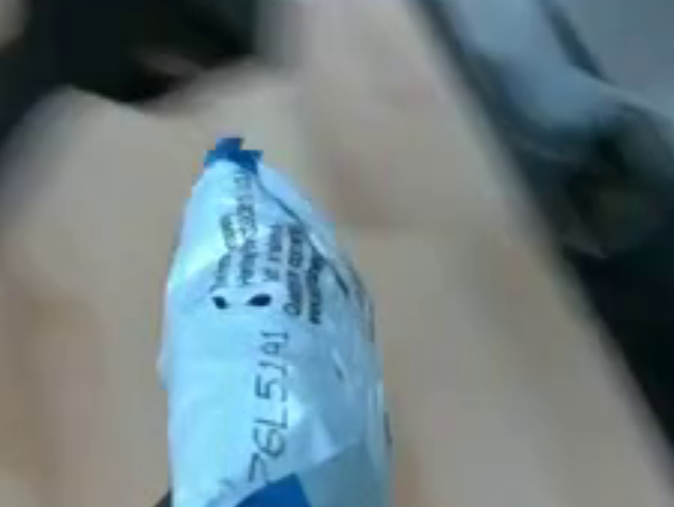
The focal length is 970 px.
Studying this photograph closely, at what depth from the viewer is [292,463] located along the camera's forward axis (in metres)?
0.070

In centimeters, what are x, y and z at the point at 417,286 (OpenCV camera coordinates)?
(2.7, 1.2, 35.8)

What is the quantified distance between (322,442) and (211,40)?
0.542 ft

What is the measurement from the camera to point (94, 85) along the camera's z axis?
8.20 inches

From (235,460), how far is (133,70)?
15.8 cm

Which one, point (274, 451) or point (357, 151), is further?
point (357, 151)

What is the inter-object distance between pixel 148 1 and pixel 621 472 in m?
0.229

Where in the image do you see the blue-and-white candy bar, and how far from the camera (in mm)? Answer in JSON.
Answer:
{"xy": [277, 427], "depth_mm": 72}

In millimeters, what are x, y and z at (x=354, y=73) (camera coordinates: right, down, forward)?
(6, -75, 431)

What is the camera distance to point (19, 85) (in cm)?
20.0

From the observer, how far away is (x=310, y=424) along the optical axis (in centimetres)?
7.3

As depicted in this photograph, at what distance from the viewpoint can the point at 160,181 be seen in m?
0.335

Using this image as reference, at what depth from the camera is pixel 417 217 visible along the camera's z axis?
1.262 feet

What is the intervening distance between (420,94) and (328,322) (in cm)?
37.0

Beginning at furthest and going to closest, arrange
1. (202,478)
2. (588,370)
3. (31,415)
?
(588,370)
(31,415)
(202,478)

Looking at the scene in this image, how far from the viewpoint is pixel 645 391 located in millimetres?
374

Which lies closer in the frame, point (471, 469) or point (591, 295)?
point (471, 469)

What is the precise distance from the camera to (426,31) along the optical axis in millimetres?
479
